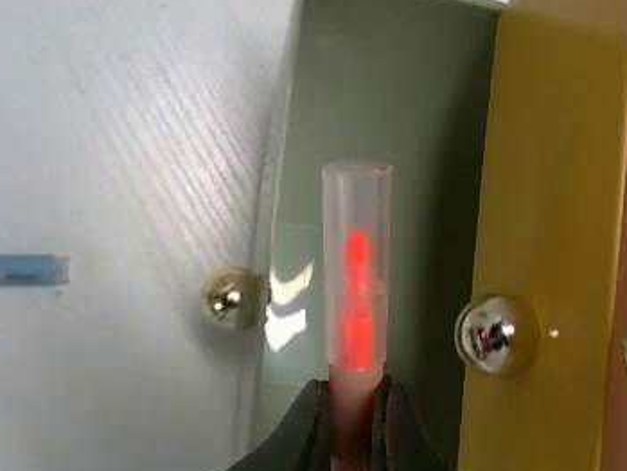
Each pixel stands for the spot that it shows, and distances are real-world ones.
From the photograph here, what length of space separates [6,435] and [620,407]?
246 millimetres

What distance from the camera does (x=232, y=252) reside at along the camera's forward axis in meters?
0.311

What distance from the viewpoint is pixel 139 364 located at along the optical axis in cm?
30.0

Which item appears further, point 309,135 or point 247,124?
point 247,124

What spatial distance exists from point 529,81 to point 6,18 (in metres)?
0.216

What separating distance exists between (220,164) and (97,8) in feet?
0.263

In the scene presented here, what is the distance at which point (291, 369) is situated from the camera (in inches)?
8.67

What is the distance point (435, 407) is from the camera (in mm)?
236

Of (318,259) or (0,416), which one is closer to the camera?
(318,259)

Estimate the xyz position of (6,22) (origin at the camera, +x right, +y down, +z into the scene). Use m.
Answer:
(-0.123, -0.085, 0.308)

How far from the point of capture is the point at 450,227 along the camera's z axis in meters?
0.241

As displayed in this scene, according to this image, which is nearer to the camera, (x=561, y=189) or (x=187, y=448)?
(x=561, y=189)

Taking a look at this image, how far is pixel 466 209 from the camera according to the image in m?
0.242

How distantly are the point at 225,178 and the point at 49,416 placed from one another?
0.123m

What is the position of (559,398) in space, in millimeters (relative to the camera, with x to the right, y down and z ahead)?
(59, 39, 160)

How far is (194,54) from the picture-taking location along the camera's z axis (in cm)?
31.8

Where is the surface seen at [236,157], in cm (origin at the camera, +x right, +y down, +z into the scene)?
(-3.3, -3.3, 31.6)

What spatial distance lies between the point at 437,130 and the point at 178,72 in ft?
0.415

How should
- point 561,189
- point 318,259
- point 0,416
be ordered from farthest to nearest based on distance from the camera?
point 0,416 → point 318,259 → point 561,189

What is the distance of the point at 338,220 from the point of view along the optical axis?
136 millimetres

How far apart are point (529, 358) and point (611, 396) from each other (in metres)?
0.036

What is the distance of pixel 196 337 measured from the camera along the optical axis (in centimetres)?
30.5

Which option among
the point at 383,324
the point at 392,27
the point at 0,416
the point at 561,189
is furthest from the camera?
the point at 0,416
